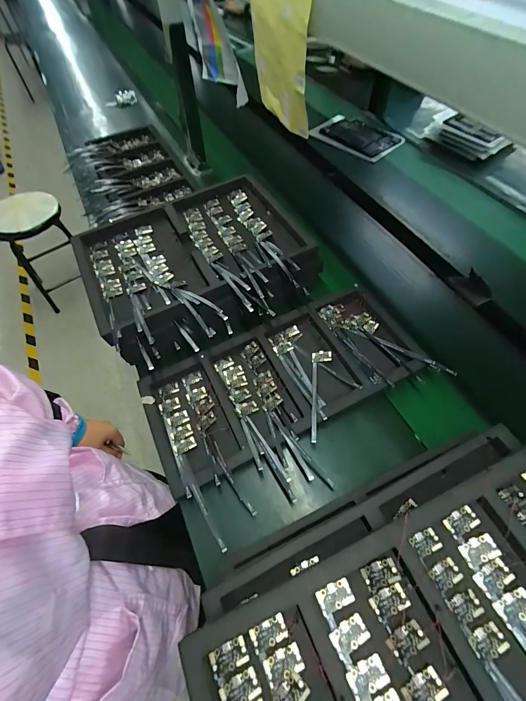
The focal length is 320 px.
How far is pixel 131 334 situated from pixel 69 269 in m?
1.306

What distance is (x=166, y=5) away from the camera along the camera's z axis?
59.7cm

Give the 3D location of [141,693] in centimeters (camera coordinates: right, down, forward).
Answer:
(-12.6, 35.7, 32.8)

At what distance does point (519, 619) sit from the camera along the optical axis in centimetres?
31.1

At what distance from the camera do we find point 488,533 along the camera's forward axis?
0.346 metres

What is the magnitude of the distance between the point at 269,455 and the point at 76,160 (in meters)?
1.017

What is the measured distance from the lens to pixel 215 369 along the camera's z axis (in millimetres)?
600

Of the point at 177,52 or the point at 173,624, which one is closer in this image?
the point at 173,624

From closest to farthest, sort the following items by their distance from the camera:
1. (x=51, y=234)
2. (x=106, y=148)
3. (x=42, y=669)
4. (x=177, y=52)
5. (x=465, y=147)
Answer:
(x=42, y=669) < (x=177, y=52) < (x=106, y=148) < (x=465, y=147) < (x=51, y=234)

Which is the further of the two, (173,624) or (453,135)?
(453,135)

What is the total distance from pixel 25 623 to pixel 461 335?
87.7 centimetres

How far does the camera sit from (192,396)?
0.575m

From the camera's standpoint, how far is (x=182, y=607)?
1.470 feet

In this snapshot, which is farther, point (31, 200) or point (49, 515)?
point (31, 200)

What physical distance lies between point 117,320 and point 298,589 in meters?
0.478

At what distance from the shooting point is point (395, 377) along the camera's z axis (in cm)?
55.9

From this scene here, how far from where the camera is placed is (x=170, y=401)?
1.885 feet

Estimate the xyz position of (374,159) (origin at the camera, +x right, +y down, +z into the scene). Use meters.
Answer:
(0.402, -0.689, 1.140)

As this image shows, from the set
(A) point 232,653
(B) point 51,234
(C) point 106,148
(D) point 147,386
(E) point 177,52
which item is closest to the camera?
(A) point 232,653

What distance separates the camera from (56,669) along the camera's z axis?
0.204 metres

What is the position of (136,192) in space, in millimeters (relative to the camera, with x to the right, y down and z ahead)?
(-327, -410, 818)

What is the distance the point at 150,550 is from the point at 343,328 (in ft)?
1.612

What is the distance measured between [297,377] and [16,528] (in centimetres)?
44.8
